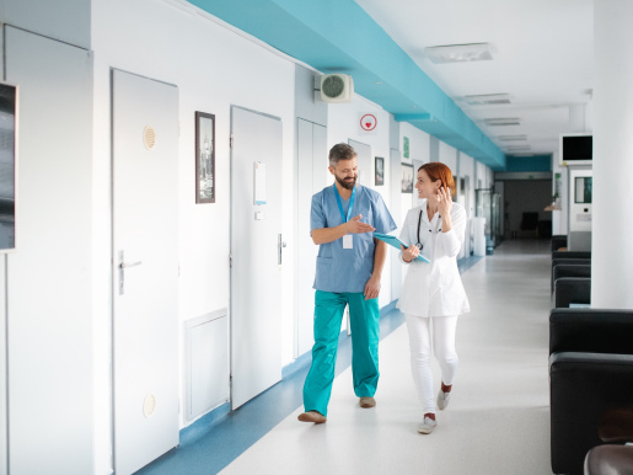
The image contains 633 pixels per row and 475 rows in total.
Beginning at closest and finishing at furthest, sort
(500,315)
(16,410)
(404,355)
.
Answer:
1. (16,410)
2. (404,355)
3. (500,315)

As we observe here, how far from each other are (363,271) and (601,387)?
5.16ft

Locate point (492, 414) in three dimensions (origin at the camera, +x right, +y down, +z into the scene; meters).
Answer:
(1.12, 1.12, 4.19)

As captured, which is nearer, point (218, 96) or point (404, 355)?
point (218, 96)

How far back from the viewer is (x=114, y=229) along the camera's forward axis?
320 centimetres

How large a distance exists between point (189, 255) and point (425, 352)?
1.51 meters

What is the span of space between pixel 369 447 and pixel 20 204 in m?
2.22

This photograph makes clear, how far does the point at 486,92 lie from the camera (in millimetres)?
9654

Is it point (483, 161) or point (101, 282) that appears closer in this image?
point (101, 282)

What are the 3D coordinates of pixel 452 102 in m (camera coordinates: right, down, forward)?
(2.19, -2.16, 10.55)

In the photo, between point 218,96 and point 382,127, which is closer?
point 218,96

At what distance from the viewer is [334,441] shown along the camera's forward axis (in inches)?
148

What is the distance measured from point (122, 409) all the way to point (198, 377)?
0.78 meters

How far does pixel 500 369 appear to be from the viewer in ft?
17.4

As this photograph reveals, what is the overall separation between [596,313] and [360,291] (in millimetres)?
1383

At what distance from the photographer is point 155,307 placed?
356 centimetres

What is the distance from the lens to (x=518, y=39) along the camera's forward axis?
256 inches

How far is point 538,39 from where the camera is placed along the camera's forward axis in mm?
6515

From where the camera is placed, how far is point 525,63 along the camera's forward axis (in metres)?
7.64

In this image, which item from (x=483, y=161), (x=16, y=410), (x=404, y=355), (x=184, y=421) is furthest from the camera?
(x=483, y=161)

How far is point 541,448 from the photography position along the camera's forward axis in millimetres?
3600

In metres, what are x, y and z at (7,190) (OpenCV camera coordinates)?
(-1.19, -0.18, 2.52)

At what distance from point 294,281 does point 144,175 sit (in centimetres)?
238
